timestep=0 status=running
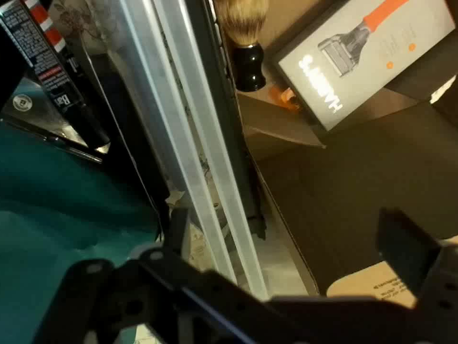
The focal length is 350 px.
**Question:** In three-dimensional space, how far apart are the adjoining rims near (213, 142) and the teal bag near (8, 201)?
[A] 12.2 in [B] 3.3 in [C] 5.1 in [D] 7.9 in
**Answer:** [C]

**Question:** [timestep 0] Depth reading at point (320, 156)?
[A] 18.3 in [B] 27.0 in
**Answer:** [A]

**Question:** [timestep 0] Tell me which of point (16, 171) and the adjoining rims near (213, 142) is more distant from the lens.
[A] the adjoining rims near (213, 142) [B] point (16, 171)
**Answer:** [B]

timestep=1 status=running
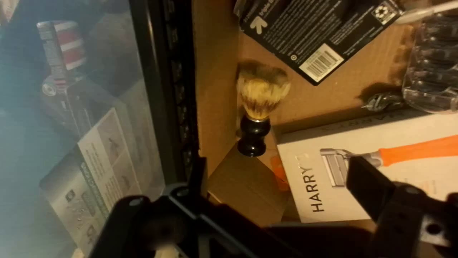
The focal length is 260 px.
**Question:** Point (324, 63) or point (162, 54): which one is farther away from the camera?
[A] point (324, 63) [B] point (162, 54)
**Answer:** [A]

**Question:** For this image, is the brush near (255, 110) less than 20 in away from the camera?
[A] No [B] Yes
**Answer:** [B]

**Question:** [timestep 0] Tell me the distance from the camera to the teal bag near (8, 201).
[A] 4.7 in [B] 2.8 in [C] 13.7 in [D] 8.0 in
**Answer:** [D]

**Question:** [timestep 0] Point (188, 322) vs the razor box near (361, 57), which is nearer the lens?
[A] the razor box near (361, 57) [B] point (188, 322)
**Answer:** [B]

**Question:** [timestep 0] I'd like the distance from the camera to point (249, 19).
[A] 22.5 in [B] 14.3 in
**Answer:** [B]

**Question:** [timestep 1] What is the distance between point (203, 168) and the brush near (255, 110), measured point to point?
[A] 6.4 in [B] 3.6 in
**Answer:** [A]

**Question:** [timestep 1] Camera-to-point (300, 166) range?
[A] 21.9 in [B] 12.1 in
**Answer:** [B]

